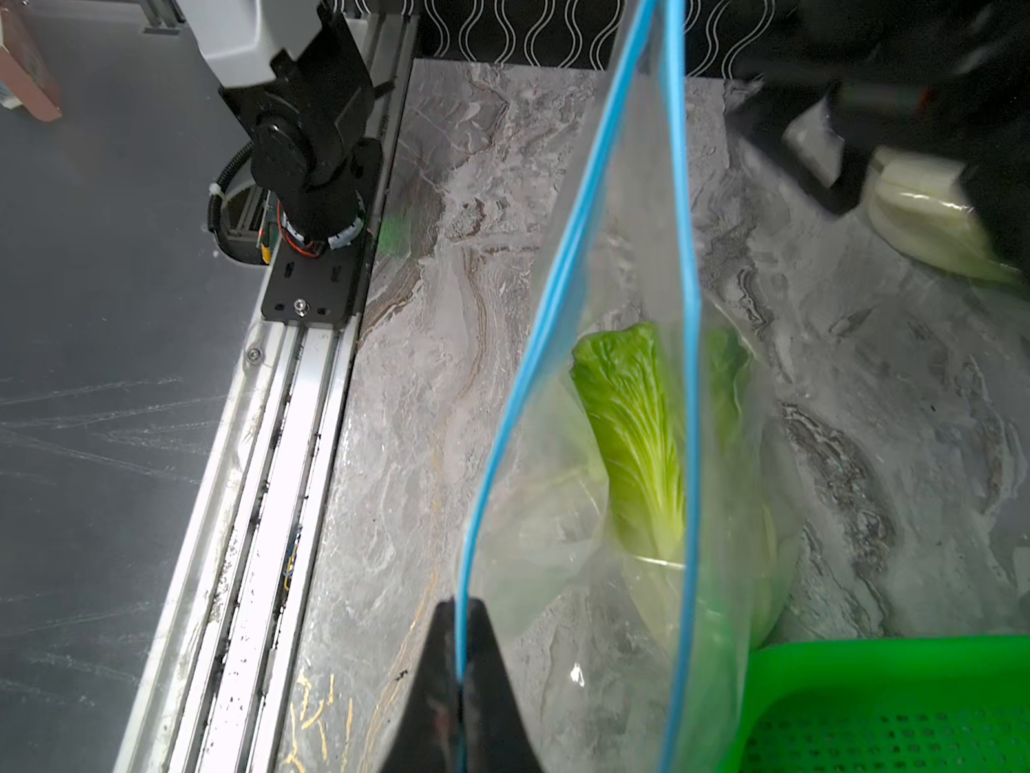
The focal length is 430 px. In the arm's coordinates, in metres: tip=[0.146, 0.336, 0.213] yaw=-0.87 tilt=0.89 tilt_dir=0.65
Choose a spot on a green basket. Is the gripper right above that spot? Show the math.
Green basket: at (846, 715)
Spot straight below the gripper: (449, 605)
Error right in the image ≈ 0.240 m
Error up in the image ≈ -0.055 m
Image right, in the arm's axes = (cos(yaw), sin(yaw)) = (cos(-0.87), sin(-0.87)) = (0.645, -0.764)
Image up, in the arm's axes = (-sin(yaw), cos(yaw)) = (0.764, 0.645)
Move = error right · image right + error up · image up = 0.240 · (0.645, -0.764) + (-0.055) · (0.764, 0.645) = (0.113, -0.219) m
Target = tip + move = (0.146, 0.336) + (0.113, -0.219) = (0.259, 0.117) m
Distance to move = √(0.113² + (-0.219)²) = 0.246 m
Lined up (within 0.02 m)? 0.246 ≥ 0.02, so no
